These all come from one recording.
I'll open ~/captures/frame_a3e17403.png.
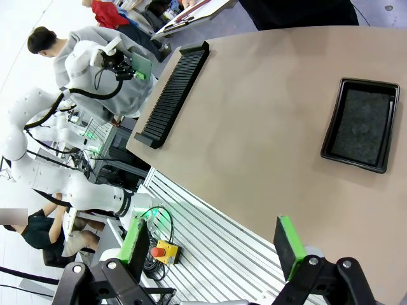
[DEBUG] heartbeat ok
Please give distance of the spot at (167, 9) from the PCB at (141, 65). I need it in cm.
Around 309.3 cm.

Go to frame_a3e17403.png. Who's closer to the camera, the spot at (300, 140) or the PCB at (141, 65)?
The spot at (300, 140) is nearer.

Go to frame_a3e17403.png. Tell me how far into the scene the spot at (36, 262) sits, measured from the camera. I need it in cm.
Its depth is about 242.3 cm.

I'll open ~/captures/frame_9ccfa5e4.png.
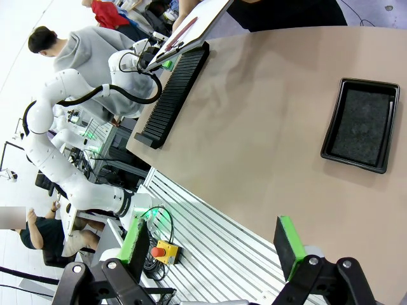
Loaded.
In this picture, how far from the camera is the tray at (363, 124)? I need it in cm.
37.5 cm or so.

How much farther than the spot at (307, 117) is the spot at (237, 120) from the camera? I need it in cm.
About 15.1 cm further away.

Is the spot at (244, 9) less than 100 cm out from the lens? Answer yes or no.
yes

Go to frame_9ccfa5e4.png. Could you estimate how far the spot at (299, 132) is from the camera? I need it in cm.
The depth is 48.9 cm.

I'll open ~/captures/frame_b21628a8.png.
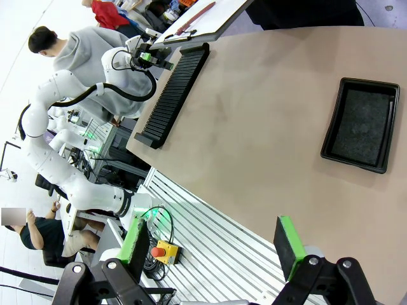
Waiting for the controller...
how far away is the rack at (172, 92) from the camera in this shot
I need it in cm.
91.9 cm from the camera.

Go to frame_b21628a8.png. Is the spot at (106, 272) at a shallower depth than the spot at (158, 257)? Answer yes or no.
yes

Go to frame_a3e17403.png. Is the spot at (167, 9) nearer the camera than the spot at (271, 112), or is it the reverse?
The spot at (271, 112) sits closer.

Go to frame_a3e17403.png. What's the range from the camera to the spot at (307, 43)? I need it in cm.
It's roughly 54.5 cm from the lens.

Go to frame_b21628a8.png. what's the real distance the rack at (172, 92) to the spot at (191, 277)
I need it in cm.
Close to 72.6 cm.

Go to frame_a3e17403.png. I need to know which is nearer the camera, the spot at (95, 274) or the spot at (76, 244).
The spot at (95, 274) is nearer.

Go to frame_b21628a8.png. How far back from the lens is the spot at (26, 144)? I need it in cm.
That's 62.8 cm.

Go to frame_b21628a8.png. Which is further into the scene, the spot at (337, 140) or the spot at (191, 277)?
It's the spot at (191, 277).

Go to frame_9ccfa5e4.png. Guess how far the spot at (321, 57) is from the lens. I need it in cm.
It's about 50.1 cm away.

